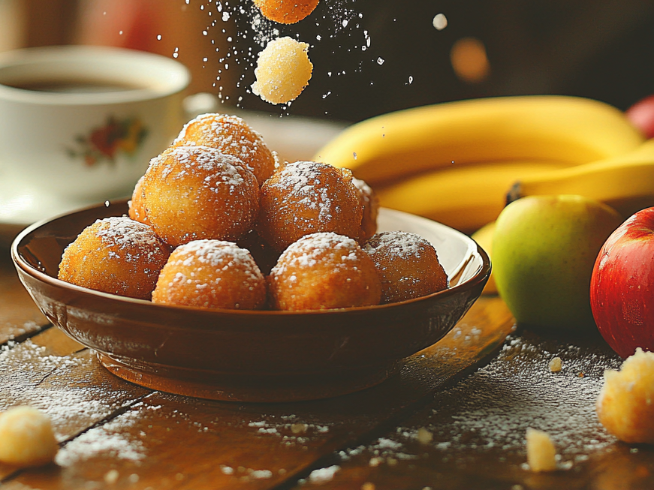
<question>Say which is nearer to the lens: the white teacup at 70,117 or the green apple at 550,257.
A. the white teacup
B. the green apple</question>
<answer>B</answer>
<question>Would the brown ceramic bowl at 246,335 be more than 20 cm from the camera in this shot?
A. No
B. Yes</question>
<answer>B</answer>
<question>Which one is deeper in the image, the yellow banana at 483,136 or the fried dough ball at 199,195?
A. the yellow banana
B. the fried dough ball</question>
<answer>A</answer>
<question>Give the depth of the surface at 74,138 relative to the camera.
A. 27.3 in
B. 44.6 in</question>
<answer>A</answer>
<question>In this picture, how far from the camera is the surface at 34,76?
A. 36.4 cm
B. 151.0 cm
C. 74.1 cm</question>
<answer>C</answer>
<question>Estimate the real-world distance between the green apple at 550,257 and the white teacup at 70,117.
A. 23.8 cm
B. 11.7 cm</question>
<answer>A</answer>
